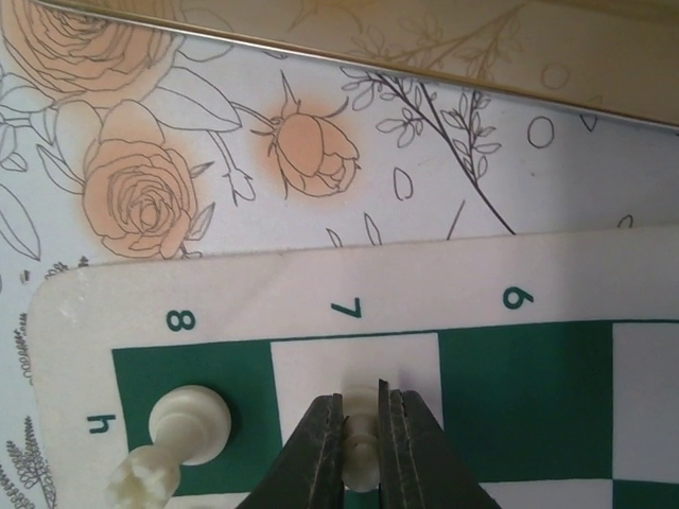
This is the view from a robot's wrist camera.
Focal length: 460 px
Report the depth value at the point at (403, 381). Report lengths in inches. Around 4.0 in.
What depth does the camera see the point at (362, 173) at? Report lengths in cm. Around 9.7 cm.
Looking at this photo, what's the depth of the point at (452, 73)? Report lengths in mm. Around 92 mm.
